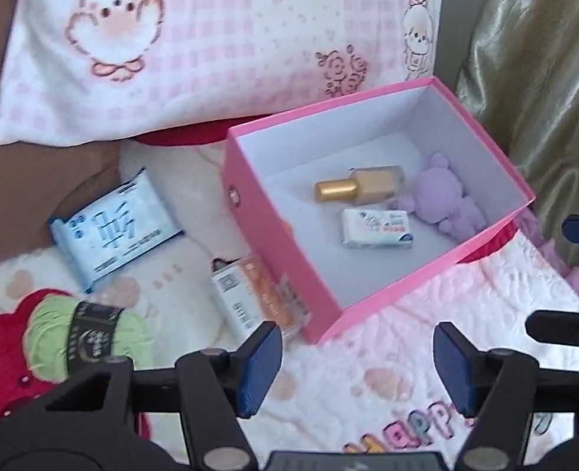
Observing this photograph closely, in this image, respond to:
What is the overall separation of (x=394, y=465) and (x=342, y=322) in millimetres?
332

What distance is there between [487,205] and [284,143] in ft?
0.87

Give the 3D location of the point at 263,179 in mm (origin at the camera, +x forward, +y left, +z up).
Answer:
(523, 31, 66)

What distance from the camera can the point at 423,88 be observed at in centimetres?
52.7

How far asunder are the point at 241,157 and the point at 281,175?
13.0 centimetres

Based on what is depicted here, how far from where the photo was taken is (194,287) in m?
0.45

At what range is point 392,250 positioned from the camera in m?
0.51

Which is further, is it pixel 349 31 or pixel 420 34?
pixel 420 34

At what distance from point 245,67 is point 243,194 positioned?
15.8 cm

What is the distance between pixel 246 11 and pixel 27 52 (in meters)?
0.24

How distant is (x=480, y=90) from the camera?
2.664 feet

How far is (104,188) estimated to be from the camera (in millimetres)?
446

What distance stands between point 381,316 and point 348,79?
0.32 m

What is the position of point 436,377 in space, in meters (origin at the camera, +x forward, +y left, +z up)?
(0.437, -0.154, -0.153)

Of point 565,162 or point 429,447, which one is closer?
point 429,447

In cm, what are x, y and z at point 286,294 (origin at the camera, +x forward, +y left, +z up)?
(42.7, 0.3, -5.7)

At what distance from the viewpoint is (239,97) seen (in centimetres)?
49.8

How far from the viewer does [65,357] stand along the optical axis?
0.33m

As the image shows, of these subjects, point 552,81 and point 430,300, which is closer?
point 430,300

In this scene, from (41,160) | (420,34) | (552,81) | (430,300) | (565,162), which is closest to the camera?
(41,160)

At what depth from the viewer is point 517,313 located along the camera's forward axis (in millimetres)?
491

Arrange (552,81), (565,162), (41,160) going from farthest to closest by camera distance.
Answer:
(565,162)
(552,81)
(41,160)

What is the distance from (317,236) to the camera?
497 mm
